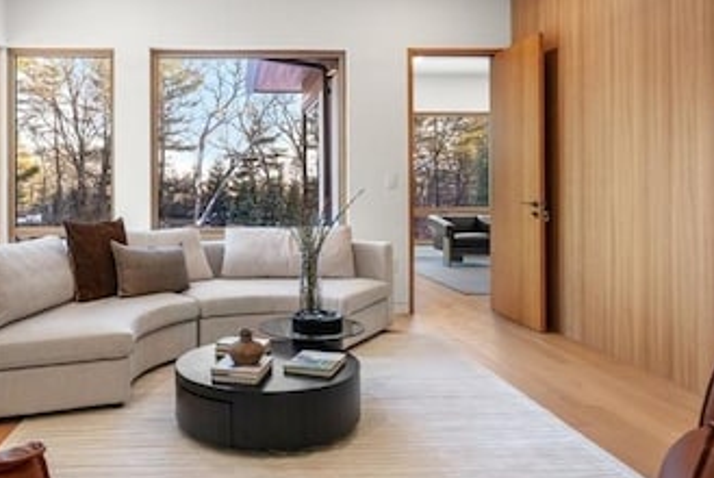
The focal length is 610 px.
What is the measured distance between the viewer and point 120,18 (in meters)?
4.70

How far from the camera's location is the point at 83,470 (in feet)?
7.82

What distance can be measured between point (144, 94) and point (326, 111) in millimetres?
1727

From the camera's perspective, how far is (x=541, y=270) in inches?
192

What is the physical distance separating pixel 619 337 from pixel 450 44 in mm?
2658

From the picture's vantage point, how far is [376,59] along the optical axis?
5.24 metres

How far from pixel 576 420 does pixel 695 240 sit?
1.21m

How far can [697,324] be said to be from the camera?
3645mm

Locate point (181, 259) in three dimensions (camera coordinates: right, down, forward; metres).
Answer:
(-1.22, 0.14, 4.07)

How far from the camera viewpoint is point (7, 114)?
4594 mm

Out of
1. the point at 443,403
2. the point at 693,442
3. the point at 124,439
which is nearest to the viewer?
the point at 693,442

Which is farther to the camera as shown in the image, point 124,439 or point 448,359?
point 448,359

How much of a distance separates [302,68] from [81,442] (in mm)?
3881

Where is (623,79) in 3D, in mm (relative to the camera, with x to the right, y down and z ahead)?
(1613, -1012, 4066)

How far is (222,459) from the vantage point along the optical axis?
2.55 m

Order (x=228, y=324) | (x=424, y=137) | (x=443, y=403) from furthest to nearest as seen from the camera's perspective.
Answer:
(x=424, y=137) → (x=228, y=324) → (x=443, y=403)

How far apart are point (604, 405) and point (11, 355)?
2952mm

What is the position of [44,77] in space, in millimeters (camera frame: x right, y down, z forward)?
(-2632, -1358, 4682)

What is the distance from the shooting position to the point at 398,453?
270cm

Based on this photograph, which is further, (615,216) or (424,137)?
(424,137)

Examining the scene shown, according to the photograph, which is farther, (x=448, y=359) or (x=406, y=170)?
(x=406, y=170)

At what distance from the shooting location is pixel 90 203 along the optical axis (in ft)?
16.0

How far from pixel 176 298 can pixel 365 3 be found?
3.04 meters
